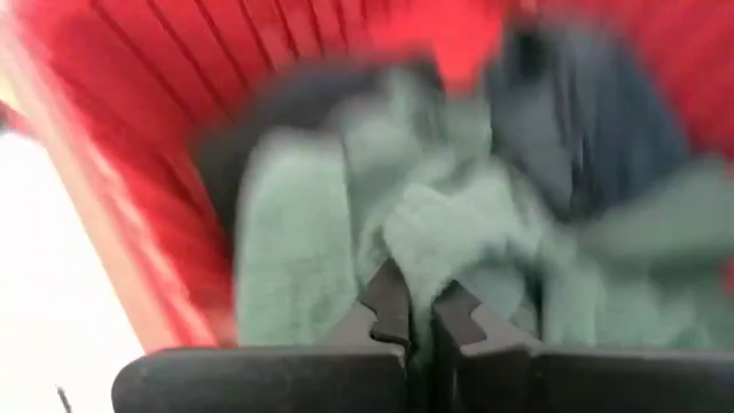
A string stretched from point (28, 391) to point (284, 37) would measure 423 millimetres.
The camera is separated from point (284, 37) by 392 millimetres.
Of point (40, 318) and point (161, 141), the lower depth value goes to point (161, 141).
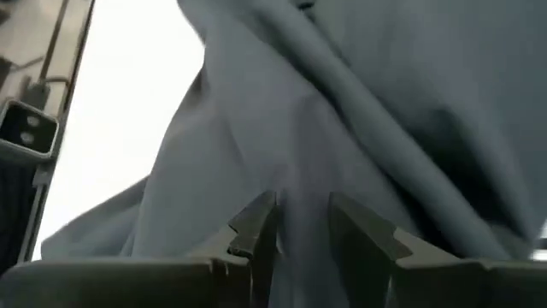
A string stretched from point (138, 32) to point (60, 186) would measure 185 millimetres.
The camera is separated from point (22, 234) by 237 millimetres.
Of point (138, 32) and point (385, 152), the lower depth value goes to point (385, 152).
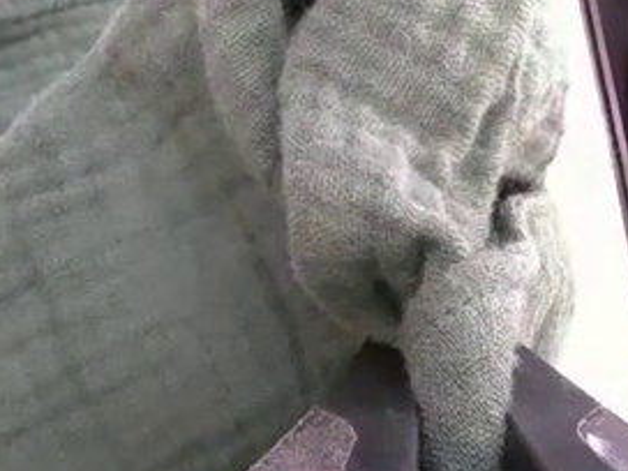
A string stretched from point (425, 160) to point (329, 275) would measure 18 millimetres.
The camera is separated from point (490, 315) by 81 millimetres.
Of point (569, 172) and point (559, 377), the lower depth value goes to point (559, 377).
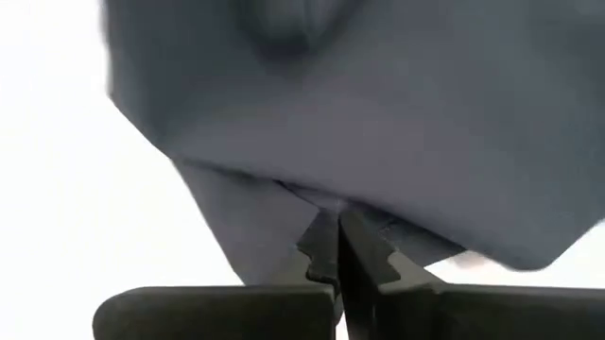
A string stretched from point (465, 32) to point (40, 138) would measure 223 millimetres.
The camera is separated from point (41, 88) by 177 millimetres.
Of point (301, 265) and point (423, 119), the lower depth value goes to point (301, 265).
